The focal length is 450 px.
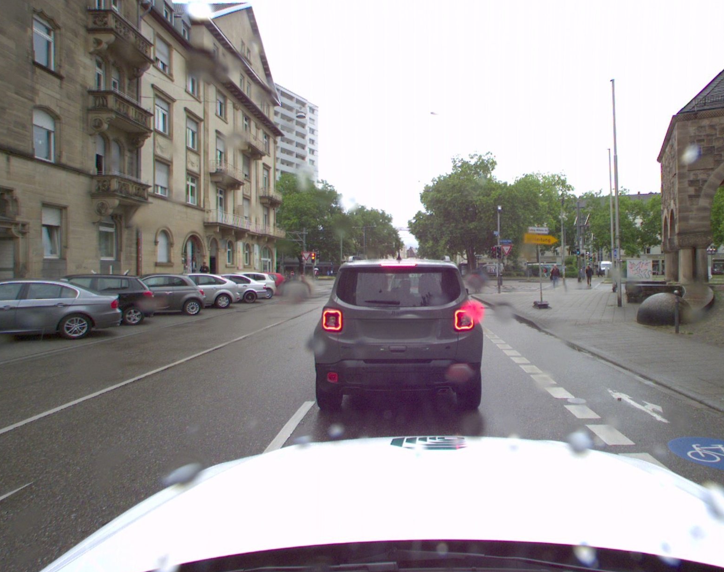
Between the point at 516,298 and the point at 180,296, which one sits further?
the point at 516,298

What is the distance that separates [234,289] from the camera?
68.7 feet

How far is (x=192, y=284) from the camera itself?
17.9 m

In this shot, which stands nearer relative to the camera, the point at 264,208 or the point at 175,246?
the point at 175,246

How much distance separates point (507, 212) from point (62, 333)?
2501 inches

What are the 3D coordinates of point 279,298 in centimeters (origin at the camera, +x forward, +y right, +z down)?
(2794, -471, 67)

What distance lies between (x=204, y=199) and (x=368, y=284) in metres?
30.2

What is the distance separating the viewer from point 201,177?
104 feet

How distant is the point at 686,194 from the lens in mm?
14554

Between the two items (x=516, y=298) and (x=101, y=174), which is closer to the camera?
(x=516, y=298)

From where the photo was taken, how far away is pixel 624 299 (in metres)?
17.2

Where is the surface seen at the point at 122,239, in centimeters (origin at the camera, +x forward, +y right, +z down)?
(2377, -1142, -231)

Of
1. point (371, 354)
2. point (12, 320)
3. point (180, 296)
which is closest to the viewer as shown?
point (371, 354)

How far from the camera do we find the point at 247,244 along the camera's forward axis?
133 feet

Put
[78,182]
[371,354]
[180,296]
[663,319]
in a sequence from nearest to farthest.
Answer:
[371,354] → [663,319] → [180,296] → [78,182]

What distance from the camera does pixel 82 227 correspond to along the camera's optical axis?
69.2 ft

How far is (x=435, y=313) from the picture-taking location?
4.43m

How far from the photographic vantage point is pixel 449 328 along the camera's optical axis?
4.49 m

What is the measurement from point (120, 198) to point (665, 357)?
22166 mm

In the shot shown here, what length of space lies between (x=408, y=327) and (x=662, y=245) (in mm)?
21391

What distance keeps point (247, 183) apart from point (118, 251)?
17938 millimetres

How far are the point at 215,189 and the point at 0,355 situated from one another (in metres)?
25.5

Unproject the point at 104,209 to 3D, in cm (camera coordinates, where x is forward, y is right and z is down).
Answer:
(2158, -1117, -342)
